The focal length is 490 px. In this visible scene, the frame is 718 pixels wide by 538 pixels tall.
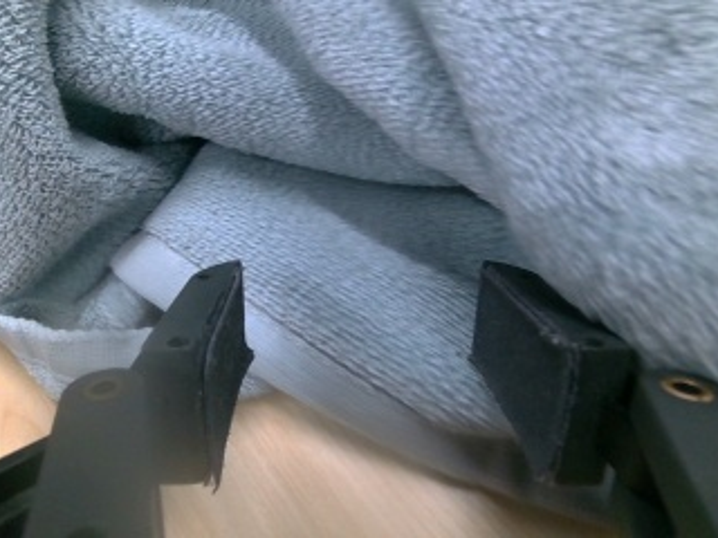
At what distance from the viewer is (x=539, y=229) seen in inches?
3.20

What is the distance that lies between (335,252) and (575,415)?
8.6cm

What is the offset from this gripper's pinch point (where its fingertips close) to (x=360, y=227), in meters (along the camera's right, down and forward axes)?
(0.001, -0.019, 0.038)

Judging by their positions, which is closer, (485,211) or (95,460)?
(95,460)

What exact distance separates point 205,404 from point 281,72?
0.314 feet

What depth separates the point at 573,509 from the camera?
0.098 m

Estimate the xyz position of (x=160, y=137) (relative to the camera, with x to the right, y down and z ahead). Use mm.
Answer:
(-68, -45, 162)

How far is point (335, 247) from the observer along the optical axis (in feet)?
0.484

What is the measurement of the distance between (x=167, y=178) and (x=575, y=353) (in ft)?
0.461

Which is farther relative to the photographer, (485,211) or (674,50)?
(485,211)

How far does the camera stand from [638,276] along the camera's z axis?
7.2cm

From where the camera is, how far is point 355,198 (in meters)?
0.153

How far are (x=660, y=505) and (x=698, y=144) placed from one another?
0.155 feet

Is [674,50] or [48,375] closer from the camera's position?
[674,50]

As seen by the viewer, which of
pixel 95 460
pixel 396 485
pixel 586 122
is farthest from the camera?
pixel 396 485

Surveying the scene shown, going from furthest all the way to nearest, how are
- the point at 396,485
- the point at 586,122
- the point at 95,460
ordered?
1. the point at 396,485
2. the point at 586,122
3. the point at 95,460

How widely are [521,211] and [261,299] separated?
7.8cm

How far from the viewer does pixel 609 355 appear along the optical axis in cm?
7.1

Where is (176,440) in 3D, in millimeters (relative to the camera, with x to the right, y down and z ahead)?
(-28, 26, 71)

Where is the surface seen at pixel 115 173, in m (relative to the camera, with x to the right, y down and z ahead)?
(-0.077, -0.030, 0.149)

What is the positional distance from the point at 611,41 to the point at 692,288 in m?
0.047

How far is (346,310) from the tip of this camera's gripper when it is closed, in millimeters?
23

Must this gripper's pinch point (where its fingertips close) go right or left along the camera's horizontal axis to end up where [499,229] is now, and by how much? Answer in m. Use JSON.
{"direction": "right", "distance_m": 0.035}

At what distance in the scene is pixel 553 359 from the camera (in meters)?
0.075

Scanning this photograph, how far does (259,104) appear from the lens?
134 mm

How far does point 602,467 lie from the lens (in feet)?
0.254

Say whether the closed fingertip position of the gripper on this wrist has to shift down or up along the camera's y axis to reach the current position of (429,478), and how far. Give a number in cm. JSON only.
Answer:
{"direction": "down", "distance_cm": 4.9}
